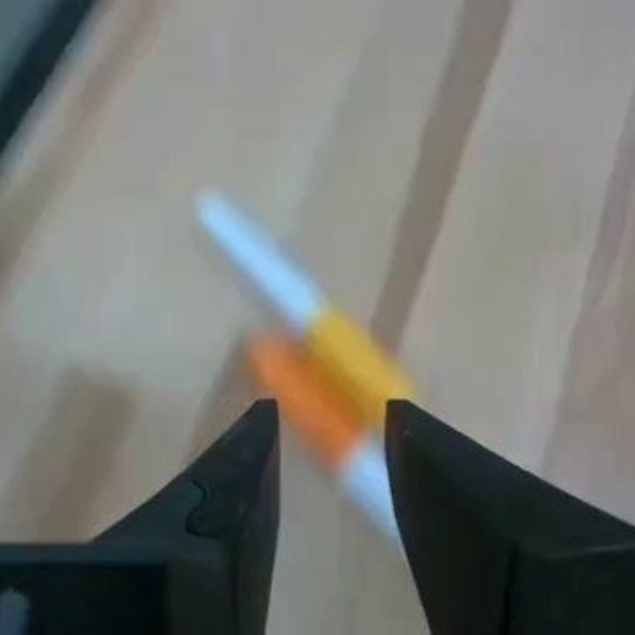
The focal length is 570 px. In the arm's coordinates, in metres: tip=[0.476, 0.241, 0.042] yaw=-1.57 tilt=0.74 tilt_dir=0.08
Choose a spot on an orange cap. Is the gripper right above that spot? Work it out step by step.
Orange cap: at (316, 408)
Where the gripper would land: (329, 448)
Offset right in the image: about -0.003 m
Offset up in the image: about 0.010 m
Image right, in the arm's axes = (cos(yaw), sin(yaw)) = (cos(-1.57), sin(-1.57)) = (0.001, -1.000)
Image up, in the arm's axes = (-sin(yaw), cos(yaw)) = (1.000, 0.001)
Move = offset right * image right + offset up * image up = -0.003 * (0.001, -1.000) + 0.010 * (1.000, 0.001) = (0.010, 0.003) m
Goal = tip + move = (0.476, 0.241) + (0.010, 0.003) = (0.486, 0.244) m
Length of the move = sqrt(0.010^2 + 0.003^2) = 0.010 m
Lined up (within 0.02 m)? 0.010 < 0.02, so yes
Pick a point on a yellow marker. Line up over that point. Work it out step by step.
Yellow marker: at (351, 358)
Where the gripper would land: (329, 448)
Offset right in the image: about 0.007 m
Offset up in the image: about 0.023 m
Image right, in the arm's axes = (cos(yaw), sin(yaw)) = (cos(-1.57), sin(-1.57)) = (0.001, -1.000)
Image up, in the arm's axes = (-sin(yaw), cos(yaw)) = (1.000, 0.001)
Move = offset right * image right + offset up * image up = 0.007 * (0.001, -1.000) + 0.023 * (1.000, 0.001) = (0.023, -0.007) m
Goal = tip + move = (0.476, 0.241) + (0.023, -0.007) = (0.499, 0.234) m
Length of the move = sqrt(0.023^2 + (-0.007)^2) = 0.024 m
Lined up before the move (within 0.02 m)? 0.024 >= 0.02, so no
